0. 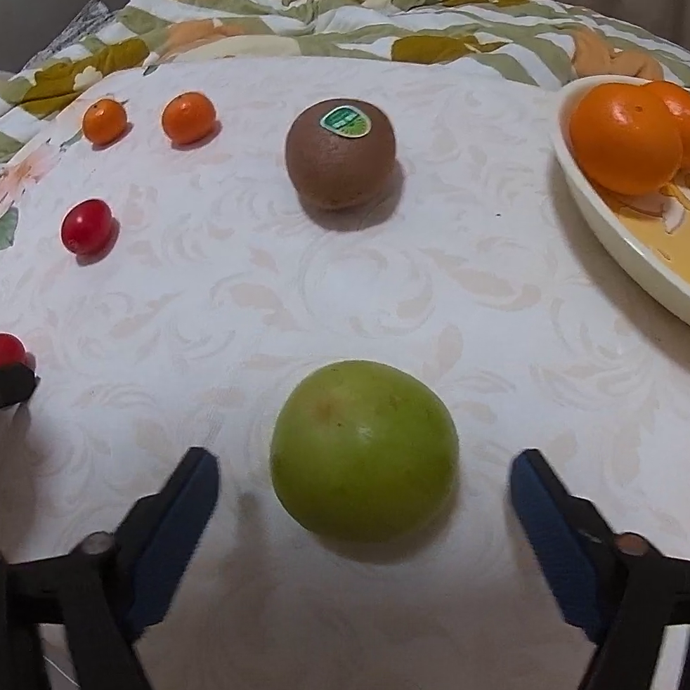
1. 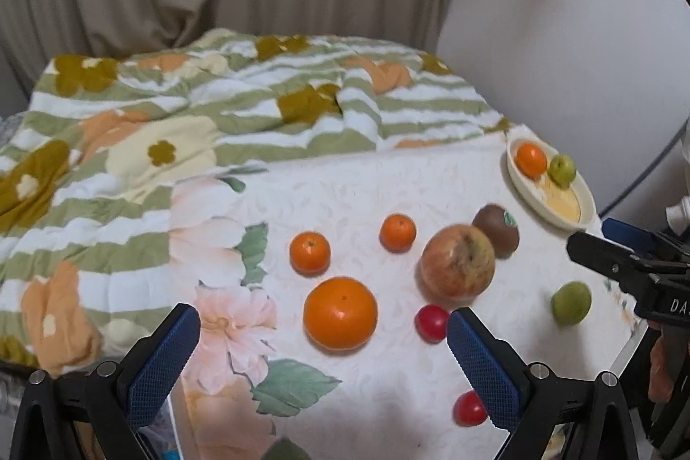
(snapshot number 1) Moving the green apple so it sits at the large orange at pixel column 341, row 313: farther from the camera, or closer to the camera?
closer

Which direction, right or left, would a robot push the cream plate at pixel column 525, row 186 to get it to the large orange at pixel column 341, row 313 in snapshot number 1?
left

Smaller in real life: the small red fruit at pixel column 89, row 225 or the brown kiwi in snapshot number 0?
the small red fruit

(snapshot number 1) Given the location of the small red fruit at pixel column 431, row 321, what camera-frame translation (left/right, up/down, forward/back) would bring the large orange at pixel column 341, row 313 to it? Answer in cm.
7.9 centimetres to the right, 2.0 centimetres down and 2.6 centimetres forward

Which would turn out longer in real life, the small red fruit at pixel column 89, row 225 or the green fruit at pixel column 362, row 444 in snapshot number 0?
the green fruit

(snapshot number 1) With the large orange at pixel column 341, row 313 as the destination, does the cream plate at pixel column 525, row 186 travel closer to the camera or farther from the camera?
closer

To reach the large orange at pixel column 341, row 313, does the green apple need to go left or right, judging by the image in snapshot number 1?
left

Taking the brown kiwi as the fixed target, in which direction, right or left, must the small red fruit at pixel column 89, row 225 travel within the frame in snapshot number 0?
right

